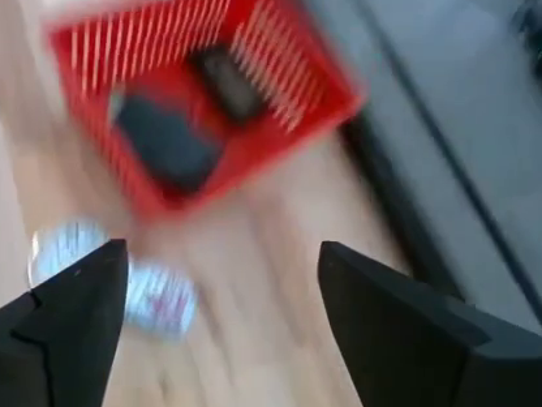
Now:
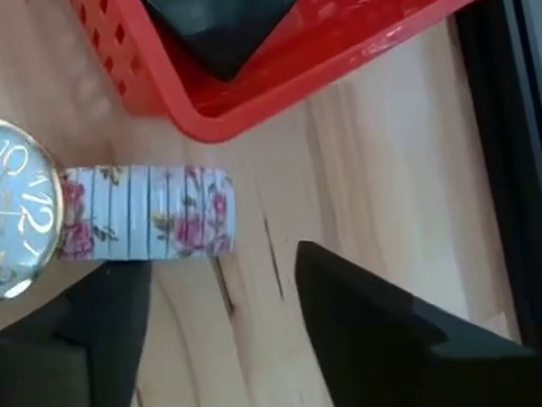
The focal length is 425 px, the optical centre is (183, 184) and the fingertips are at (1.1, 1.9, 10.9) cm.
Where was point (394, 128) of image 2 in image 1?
[309, 217]
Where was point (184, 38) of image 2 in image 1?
[164, 178]
